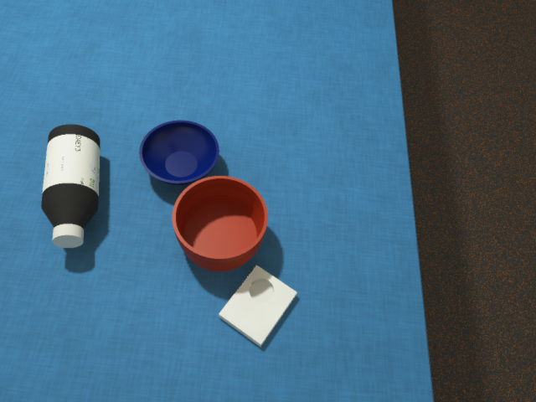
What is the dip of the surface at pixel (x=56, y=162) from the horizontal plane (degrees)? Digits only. 20
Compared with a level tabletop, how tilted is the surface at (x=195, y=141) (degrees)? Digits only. 42
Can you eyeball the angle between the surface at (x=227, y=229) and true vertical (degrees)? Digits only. 90
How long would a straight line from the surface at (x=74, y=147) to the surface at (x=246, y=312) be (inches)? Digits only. 10.4
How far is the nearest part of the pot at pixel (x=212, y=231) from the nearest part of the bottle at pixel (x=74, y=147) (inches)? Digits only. 3.4
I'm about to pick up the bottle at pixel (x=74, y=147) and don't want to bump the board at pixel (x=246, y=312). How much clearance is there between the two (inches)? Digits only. 6.4
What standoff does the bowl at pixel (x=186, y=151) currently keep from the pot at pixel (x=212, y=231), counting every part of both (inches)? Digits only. 0.5
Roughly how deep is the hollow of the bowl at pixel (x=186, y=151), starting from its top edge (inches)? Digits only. 1.1
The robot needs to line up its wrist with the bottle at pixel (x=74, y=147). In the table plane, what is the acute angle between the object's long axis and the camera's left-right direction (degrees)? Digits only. 81
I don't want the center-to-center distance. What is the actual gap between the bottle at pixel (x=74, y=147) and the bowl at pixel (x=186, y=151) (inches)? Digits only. 1.8
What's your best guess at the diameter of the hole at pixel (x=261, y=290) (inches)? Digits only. 1.1
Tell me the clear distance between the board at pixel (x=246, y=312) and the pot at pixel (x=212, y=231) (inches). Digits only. 0.4
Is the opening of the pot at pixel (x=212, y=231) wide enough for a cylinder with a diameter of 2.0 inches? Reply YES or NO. YES
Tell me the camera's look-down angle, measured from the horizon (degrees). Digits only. 58
